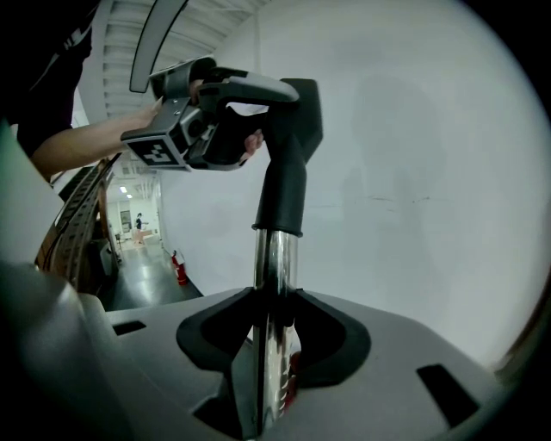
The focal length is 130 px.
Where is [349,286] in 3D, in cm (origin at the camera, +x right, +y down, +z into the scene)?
(20.4, 17.7, 30.4)

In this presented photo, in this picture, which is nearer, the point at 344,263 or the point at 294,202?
the point at 294,202

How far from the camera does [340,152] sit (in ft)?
0.917

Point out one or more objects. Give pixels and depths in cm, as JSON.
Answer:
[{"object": "chrome vacuum wand", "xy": [273, 275], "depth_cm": 9.2}, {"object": "black nozzle", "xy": [289, 163], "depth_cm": 10.7}]

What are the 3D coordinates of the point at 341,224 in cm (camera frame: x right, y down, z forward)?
(16.6, 0.7, 30.5)

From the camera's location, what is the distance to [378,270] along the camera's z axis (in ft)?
0.845

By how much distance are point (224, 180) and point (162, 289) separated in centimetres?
157.5

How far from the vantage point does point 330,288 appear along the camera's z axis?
339 mm

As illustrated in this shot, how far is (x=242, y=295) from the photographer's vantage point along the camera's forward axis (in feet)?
0.280

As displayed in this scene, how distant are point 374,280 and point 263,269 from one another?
33.0 centimetres

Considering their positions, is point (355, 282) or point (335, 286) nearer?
point (355, 282)

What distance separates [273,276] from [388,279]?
1.090 feet

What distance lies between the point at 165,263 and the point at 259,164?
2118mm

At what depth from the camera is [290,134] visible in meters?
0.115

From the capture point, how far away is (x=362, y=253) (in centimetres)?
28.0

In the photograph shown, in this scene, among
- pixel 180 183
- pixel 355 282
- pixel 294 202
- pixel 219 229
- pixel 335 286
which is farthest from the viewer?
pixel 180 183

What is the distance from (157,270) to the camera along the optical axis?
1.439m

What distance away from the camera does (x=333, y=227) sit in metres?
0.319
